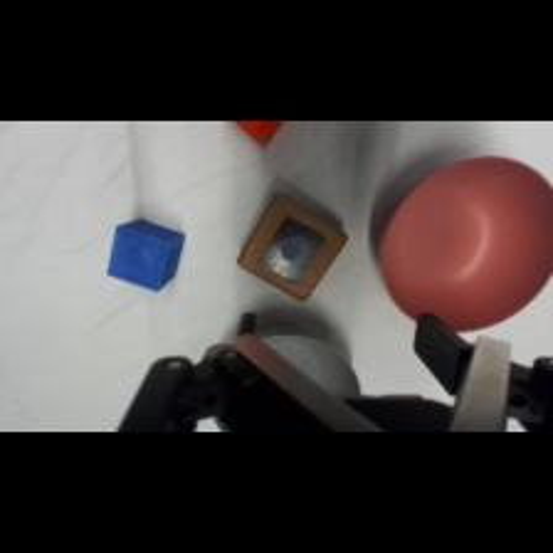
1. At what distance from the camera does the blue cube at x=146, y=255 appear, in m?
0.306m
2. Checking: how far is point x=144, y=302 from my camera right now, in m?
0.375m
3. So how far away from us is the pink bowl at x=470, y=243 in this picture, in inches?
13.4in
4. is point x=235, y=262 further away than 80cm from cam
no
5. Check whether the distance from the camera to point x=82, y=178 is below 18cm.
no
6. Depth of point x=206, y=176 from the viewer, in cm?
33.0cm
